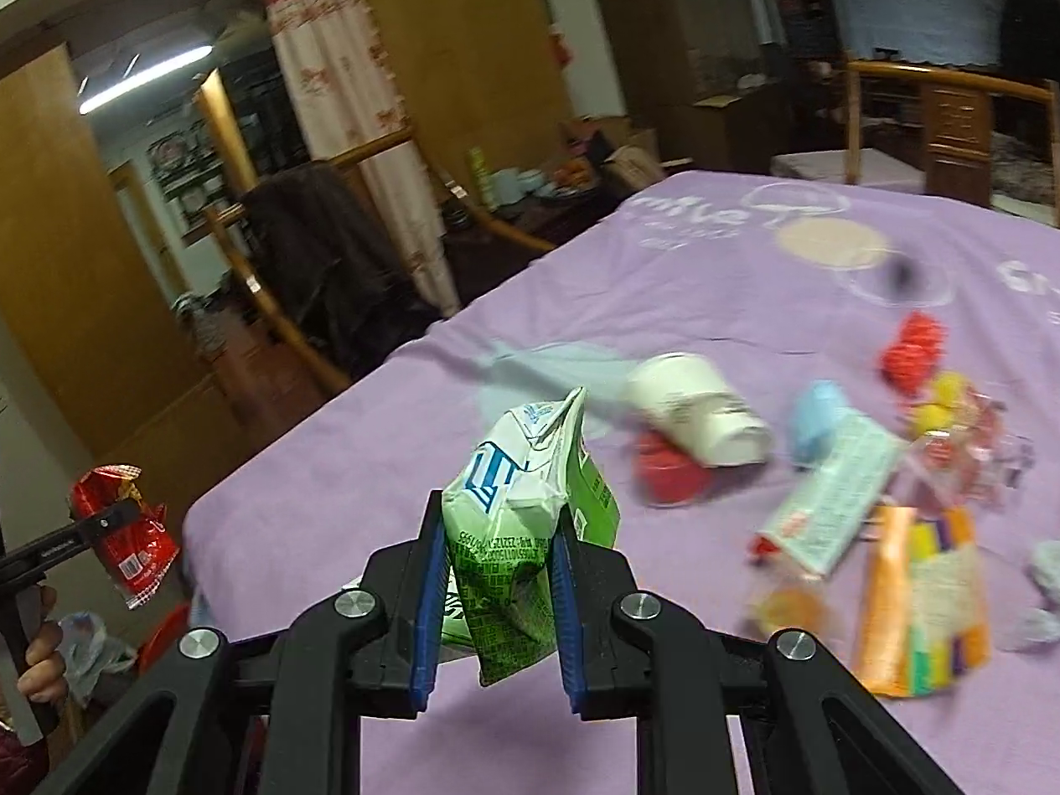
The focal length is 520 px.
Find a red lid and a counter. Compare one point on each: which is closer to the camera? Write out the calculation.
Red lid: pixel (669, 474), depth ≈ 31.4 cm
Counter: pixel (511, 785), depth ≈ 19.8 cm
Compare the depths: 19.8 < 31.4
Answer: counter
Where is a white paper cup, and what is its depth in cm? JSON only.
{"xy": [699, 407], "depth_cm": 31.3}
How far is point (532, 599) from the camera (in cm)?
11.1
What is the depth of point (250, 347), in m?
3.528
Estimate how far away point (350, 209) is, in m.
1.010
